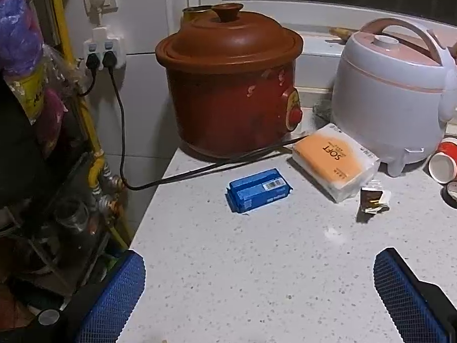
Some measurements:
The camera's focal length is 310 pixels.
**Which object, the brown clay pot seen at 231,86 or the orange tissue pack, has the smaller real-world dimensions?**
The orange tissue pack

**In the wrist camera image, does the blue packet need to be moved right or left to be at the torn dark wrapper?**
Right

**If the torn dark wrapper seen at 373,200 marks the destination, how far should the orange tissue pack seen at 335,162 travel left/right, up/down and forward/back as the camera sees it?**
59mm right, 56mm down, 3mm back

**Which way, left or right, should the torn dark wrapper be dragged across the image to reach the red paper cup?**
Right

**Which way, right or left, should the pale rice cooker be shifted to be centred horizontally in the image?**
Left

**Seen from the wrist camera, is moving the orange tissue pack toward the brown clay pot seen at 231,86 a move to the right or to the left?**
Left

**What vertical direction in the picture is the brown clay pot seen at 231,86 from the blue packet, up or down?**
Up

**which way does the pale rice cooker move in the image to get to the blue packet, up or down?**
Down

